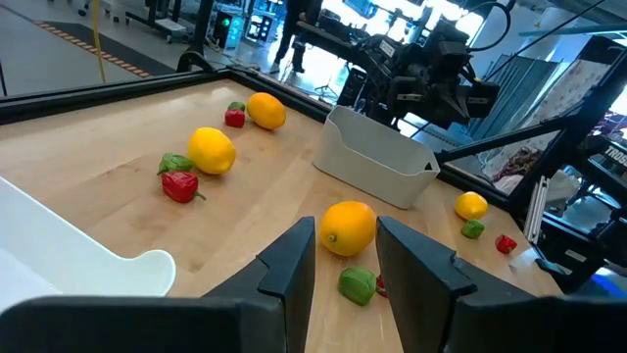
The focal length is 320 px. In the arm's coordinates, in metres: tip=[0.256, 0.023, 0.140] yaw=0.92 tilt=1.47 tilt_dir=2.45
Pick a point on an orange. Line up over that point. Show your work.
Orange: pixel (349, 220)
Going straight down, the gripper lands: below the picture
Gap right in the picture ~ 0.065 m
Gap up in the picture ~ 0.185 m
Picture right, in the arm's axes = (cos(yaw), sin(yaw)) = (cos(0.92), sin(0.92)) = (0.606, 0.796)
Picture up, in the arm's axes = (-sin(yaw), cos(yaw)) = (-0.796, 0.606)
Move = gap right * picture right + gap up * picture up = 0.065 * (0.606, 0.796) + 0.185 * (-0.796, 0.606) = (-0.108, 0.164) m
Target = tip + move = (0.256, 0.023) + (-0.108, 0.164) = (0.148, 0.187) m
Distance to move = sqrt((-0.108)**2 + 0.164**2) = 0.196 m
Lined up before the move (within 0.02 m)? 0.196 >= 0.02, so no
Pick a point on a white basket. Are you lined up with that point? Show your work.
White basket: pixel (370, 171)
Going straight down, the gripper lands: below the picture
Gap right in the picture ~ 0.119 m
Gap up in the picture ~ 0.354 m
Picture right, in the arm's axes = (cos(yaw), sin(yaw)) = (cos(0.92), sin(0.92)) = (0.606, 0.796)
Picture up, in the arm's axes = (-sin(yaw), cos(yaw)) = (-0.796, 0.606)
Move = gap right * picture right + gap up * picture up = 0.119 * (0.606, 0.796) + 0.354 * (-0.796, 0.606) = (-0.210, 0.309) m
Target = tip + move = (0.256, 0.023) + (-0.210, 0.309) = (0.046, 0.332) m
Distance to move = sqrt((-0.210)**2 + 0.309**2) = 0.374 m
Lined up (within 0.02 m)? 0.374 >= 0.02, so no
